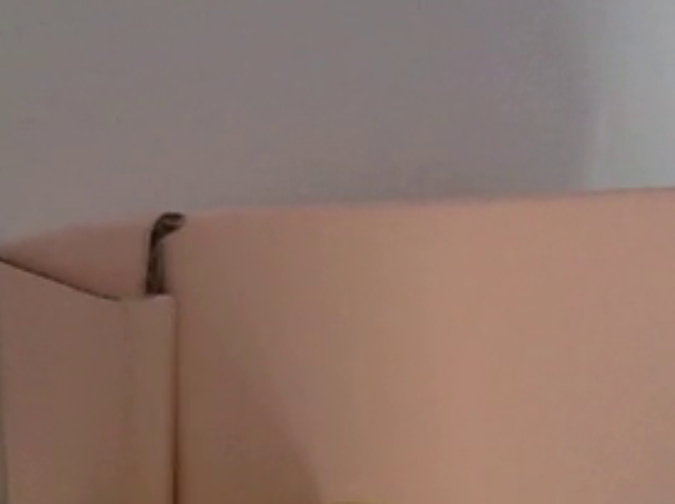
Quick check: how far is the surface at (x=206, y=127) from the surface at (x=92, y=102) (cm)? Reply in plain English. From the surface at (x=206, y=127) to the surface at (x=92, y=102) it is 2 centimetres.
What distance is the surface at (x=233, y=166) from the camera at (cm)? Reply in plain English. Measured from the camera, the surface at (x=233, y=166) is 14 centimetres away.
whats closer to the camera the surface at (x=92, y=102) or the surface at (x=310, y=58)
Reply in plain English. Weighing the surface at (x=92, y=102) against the surface at (x=310, y=58) for camera distance, the nearer is the surface at (x=92, y=102).
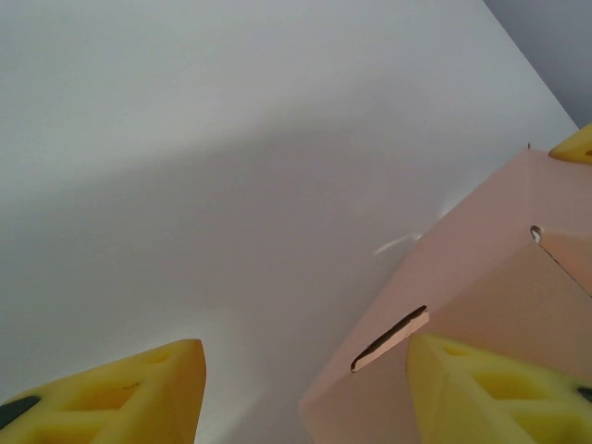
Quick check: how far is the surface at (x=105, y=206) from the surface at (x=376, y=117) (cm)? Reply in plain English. From the surface at (x=105, y=206) to the surface at (x=376, y=117) it is 25 centimetres.
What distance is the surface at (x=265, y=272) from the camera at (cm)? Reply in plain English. Measured from the camera, the surface at (x=265, y=272) is 23 centimetres away.
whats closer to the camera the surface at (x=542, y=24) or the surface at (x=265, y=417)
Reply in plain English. Weighing the surface at (x=542, y=24) against the surface at (x=265, y=417) for camera distance, the nearer is the surface at (x=265, y=417).
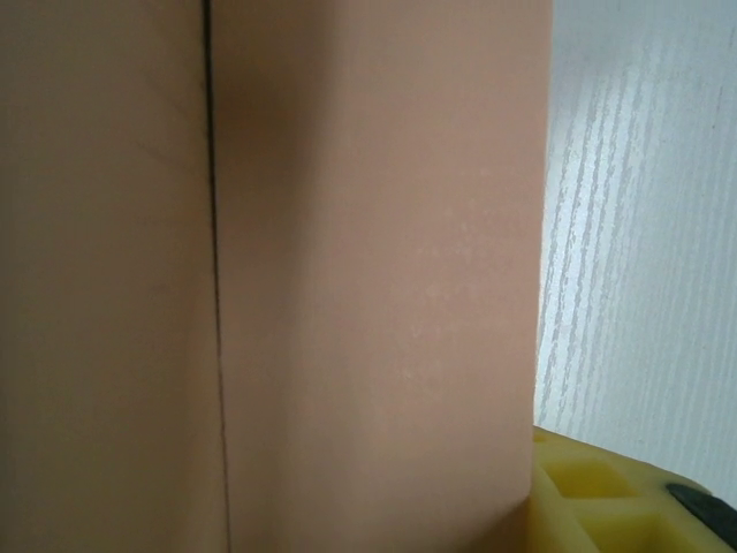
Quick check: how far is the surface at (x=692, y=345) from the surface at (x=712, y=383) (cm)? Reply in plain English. From the surface at (x=692, y=345) to the surface at (x=712, y=383) it is 2 centimetres.
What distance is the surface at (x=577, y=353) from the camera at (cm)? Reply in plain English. Measured from the camera, the surface at (x=577, y=353) is 16 centimetres away.
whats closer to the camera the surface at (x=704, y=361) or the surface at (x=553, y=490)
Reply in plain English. Weighing the surface at (x=704, y=361) against the surface at (x=553, y=490) for camera distance, the nearer is the surface at (x=553, y=490).
